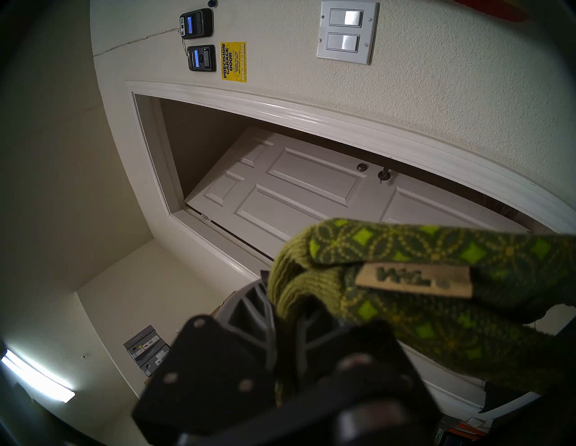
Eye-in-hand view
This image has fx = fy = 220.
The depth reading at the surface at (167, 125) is 1.21 m.
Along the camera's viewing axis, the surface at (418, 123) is 0.38 m out.
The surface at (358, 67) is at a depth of 0.38 m.
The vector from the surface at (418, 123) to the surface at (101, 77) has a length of 1.76 m.
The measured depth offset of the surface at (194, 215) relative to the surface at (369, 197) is 0.25 m.
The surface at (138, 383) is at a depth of 1.18 m.
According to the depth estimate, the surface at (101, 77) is 1.10 m from the camera.
